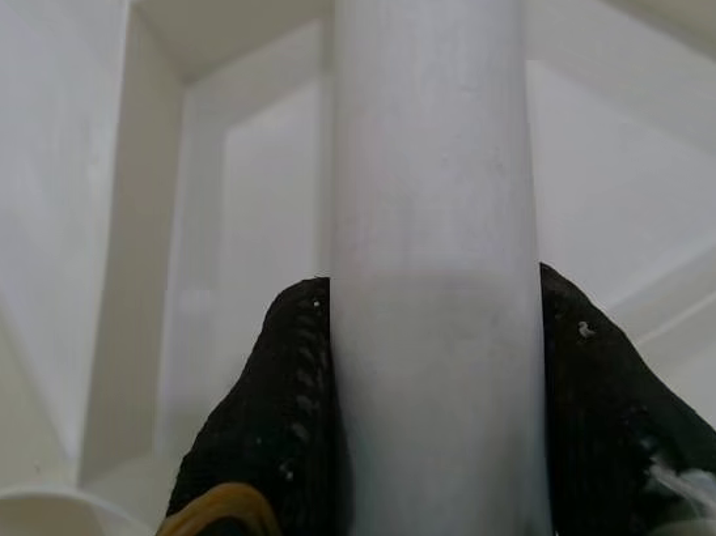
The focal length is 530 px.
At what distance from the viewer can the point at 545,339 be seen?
0.079 m

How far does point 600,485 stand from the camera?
0.060 metres

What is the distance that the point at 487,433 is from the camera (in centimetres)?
6.9

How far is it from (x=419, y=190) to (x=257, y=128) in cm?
7.7

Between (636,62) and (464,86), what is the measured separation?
3.50 inches

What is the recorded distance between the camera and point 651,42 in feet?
0.463

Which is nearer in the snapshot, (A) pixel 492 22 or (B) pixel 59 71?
(A) pixel 492 22

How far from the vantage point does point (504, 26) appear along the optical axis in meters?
0.085

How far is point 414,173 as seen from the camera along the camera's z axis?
0.251ft

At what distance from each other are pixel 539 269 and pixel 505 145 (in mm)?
23

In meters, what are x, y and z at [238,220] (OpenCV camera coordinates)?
(-0.030, -0.012, 0.134)

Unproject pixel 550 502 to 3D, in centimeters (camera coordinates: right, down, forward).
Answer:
(2.7, 3.2, 7.1)

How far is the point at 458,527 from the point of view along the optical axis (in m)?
0.067

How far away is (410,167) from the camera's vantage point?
0.077 metres

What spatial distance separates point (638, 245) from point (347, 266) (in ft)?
0.269

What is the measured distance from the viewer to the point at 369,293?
75 millimetres

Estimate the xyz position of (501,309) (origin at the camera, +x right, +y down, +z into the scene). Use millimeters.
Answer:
(20, 6, 73)

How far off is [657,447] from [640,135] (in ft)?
0.337

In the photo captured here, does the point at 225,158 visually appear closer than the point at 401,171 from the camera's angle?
No

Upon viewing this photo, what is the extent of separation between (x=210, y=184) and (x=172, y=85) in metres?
0.028

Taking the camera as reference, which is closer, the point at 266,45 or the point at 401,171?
the point at 401,171
